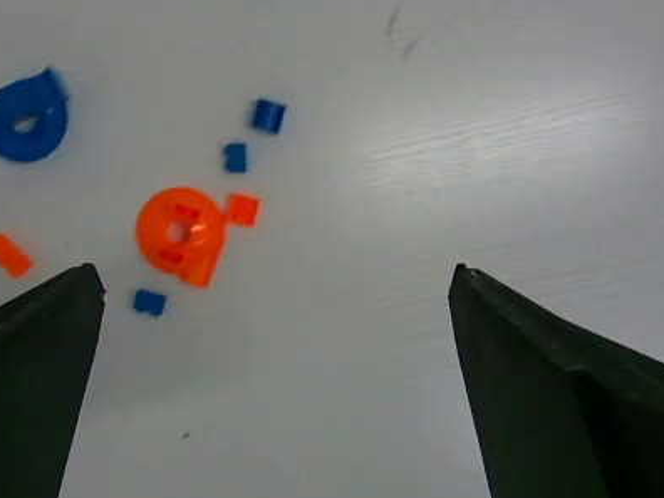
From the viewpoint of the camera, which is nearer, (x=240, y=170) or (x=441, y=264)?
(x=240, y=170)

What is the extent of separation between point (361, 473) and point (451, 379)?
7.2 centimetres

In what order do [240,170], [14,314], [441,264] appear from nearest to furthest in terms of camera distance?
[14,314]
[240,170]
[441,264]

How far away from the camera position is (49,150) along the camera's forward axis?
0.322 meters

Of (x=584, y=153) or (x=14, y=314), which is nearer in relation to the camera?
(x=14, y=314)

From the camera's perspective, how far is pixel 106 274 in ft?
1.130

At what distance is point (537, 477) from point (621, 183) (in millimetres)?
316

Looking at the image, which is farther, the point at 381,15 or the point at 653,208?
the point at 653,208

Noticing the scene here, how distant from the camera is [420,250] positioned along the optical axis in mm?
366

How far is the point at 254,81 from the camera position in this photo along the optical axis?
345 mm

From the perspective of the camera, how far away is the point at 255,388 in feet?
1.183

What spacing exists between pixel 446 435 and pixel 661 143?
0.207 metres

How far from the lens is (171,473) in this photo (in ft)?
1.177

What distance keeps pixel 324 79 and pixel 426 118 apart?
0.060 m

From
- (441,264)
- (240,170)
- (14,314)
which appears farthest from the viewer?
(441,264)

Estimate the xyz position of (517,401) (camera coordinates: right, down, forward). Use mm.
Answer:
(30, 25, 110)

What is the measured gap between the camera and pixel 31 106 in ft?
1.036

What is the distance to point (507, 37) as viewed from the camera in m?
0.362

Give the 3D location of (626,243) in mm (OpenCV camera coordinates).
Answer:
(168, -3, 382)

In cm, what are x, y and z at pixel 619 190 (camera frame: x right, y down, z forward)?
(16.4, -3.4, 37.9)

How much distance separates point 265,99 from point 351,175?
61 millimetres

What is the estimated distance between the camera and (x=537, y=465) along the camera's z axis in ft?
0.334
